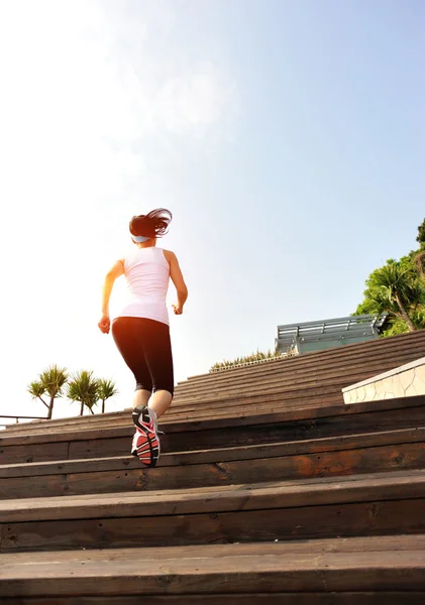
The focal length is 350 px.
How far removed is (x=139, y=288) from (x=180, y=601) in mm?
1771

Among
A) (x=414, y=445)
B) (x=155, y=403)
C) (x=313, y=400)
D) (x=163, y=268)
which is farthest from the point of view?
(x=313, y=400)

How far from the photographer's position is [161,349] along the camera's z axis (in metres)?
2.36

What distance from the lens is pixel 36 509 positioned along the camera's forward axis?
174 centimetres

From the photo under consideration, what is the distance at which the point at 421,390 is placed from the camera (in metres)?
3.37

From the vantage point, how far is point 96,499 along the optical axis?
1.83 m

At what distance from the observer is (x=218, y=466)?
1970mm

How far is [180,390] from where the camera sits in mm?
8523

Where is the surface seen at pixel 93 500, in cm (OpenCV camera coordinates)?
(-61, 101, 180)

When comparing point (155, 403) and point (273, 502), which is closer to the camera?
point (273, 502)

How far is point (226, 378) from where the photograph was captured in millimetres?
7895

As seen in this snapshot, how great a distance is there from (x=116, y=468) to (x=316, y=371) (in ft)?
16.9

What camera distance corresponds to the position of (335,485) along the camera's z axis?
1570 millimetres

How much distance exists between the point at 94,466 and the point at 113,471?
0.13m

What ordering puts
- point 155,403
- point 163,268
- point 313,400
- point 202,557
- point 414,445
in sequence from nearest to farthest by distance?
point 202,557
point 414,445
point 155,403
point 163,268
point 313,400

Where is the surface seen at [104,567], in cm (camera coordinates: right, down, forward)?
(-42, 103, 137)

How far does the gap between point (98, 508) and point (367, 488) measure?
1.23m

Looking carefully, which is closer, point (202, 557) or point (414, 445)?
point (202, 557)

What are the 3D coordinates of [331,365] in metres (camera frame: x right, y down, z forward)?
(2.18, 1.15, 6.45)

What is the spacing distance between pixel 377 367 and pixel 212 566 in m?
5.18

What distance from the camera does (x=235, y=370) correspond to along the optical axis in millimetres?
8422

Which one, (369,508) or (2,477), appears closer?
(369,508)

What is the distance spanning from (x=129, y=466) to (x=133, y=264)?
4.47 feet
